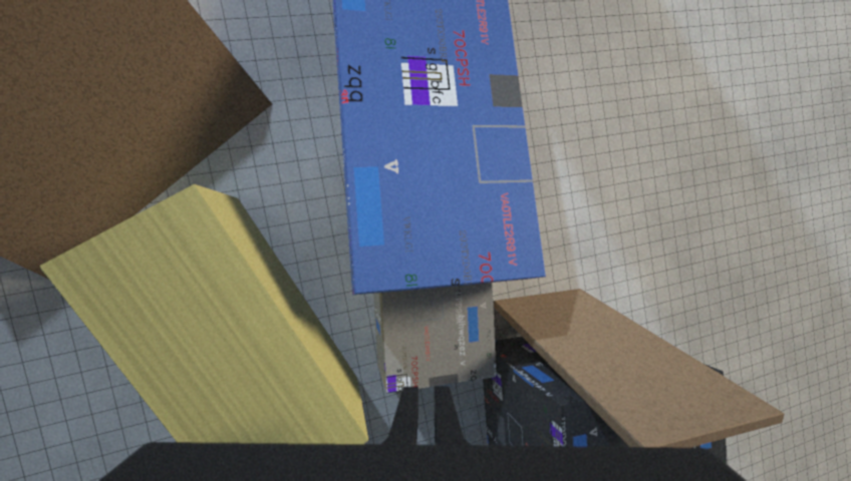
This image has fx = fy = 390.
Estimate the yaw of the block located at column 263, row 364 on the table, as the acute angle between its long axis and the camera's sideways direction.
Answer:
59 deg
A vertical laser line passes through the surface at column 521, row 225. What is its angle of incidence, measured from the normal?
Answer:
11 deg
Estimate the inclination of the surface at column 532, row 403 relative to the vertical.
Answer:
0 deg
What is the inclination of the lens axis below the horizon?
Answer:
76 deg
